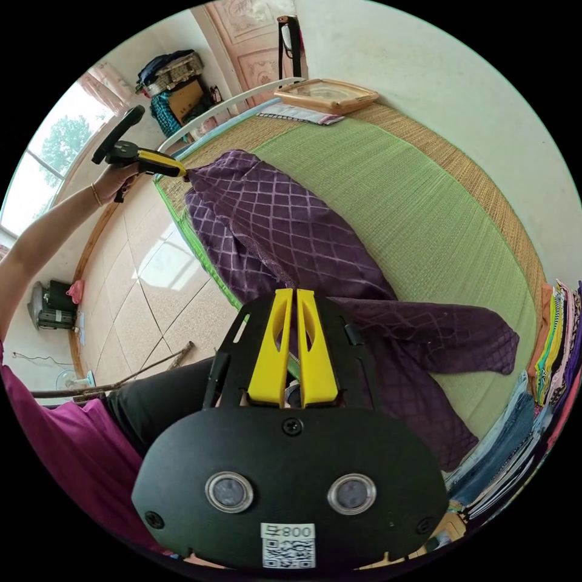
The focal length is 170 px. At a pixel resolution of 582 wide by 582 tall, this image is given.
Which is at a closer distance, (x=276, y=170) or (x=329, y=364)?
(x=329, y=364)

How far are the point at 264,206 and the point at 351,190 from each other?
19.7cm

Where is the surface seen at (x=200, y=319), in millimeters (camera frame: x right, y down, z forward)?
(-517, 128, 861)

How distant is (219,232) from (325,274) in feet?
0.774

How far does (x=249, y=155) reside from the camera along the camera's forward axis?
35.6 centimetres

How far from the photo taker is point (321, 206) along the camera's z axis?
0.995 ft

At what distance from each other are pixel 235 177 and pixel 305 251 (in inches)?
10.76

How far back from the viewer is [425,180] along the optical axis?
304 mm

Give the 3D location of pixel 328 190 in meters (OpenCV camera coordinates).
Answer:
(0.076, -0.234, 0.332)

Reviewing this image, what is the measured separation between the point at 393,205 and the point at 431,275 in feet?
0.563

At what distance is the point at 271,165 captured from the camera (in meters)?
0.348

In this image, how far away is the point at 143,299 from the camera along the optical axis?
96.5 centimetres

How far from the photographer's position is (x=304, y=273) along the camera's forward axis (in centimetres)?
28.6

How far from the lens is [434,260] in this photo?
0.912 feet

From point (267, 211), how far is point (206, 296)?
0.727 meters

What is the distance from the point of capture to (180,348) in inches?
33.62

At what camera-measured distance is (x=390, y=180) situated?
318mm

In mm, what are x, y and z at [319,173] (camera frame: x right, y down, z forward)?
(60, -292, 344)

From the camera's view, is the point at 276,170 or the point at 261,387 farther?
the point at 276,170

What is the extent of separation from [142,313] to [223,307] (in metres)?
0.732
